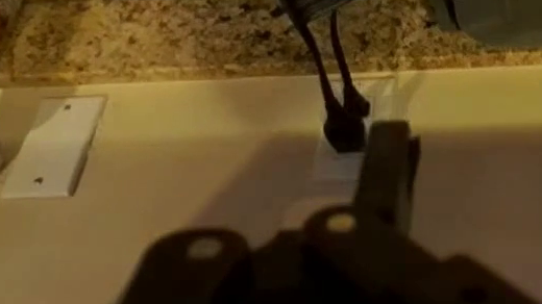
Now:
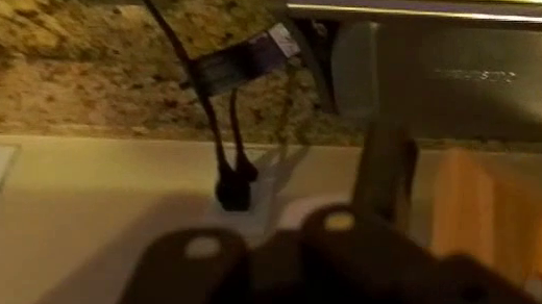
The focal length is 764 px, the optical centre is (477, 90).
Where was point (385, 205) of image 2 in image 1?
on the gripper
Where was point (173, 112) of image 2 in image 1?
[267, 45]
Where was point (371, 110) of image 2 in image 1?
[501, 23]
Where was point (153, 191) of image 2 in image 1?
[257, 137]
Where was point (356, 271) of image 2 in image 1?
on the gripper
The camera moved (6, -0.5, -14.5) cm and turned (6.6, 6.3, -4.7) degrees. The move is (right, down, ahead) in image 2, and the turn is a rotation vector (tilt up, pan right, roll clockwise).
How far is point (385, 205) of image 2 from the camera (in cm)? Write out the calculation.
Match in image 1: it moves with the camera, so can't triangulate
Depth by eye ~ 12.5 cm
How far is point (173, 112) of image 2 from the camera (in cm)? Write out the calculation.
Match in image 1: (267, 45)
Lens distortion: small
With the camera's turn undone = (267, 45) rotated by (-6.6, -6.3, 4.7) degrees = (175, 112)
Parallax in x = 175 - 173 = 2 px, too small to triangulate
Depth by eye ~ 89.8 cm
